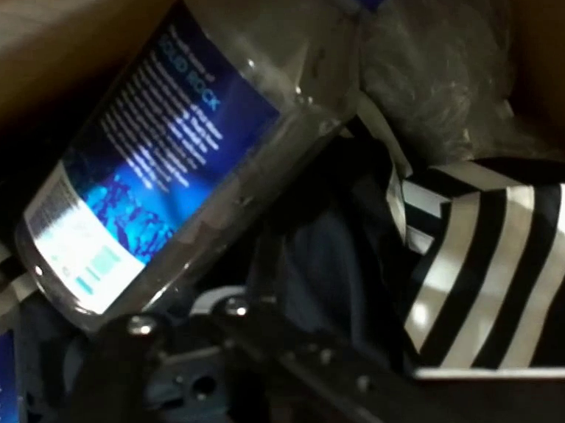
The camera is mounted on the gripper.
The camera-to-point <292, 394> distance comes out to 92mm.
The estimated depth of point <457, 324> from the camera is 195mm.
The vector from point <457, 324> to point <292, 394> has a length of 121mm.
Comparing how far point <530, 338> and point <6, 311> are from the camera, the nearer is point <530, 338>.
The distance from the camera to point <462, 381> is 94mm.
